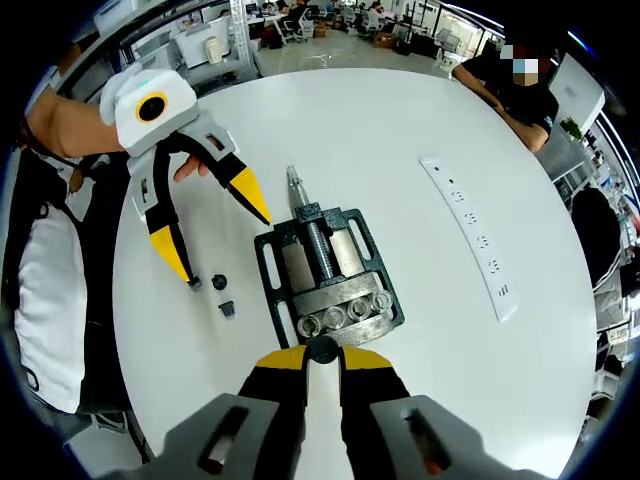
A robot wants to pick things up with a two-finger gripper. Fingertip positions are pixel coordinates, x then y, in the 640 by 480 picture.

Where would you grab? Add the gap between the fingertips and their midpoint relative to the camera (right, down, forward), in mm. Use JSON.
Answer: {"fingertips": [[226, 325], [233, 293]], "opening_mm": 39, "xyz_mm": [-107, 70, 219]}

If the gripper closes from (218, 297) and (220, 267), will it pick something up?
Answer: Yes

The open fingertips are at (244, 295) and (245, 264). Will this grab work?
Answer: No

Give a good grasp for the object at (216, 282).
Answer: [[206, 281], [236, 281]]

